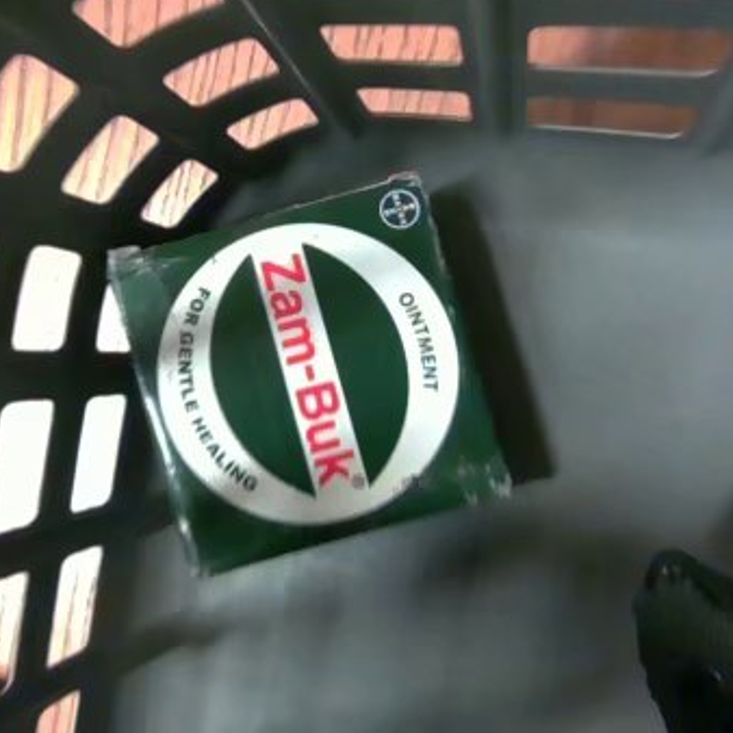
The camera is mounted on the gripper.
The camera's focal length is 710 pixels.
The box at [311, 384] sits 13.0 centimeters from the camera.
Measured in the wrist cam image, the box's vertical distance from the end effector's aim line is 0.8 centimeters up.
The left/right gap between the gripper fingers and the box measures 0.5 centimeters right.
